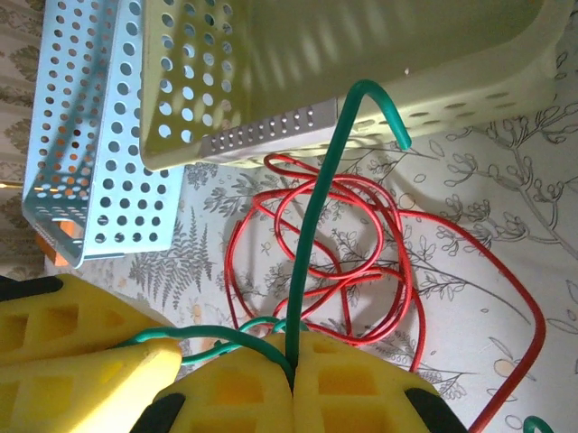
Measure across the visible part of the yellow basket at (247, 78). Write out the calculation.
Real span ≈ 21.2 cm
Edges: (143, 84), (554, 84)
Span in the image = 554 − 143 = 411 px
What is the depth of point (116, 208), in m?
0.286
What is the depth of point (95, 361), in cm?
9.2
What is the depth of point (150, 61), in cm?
21.7
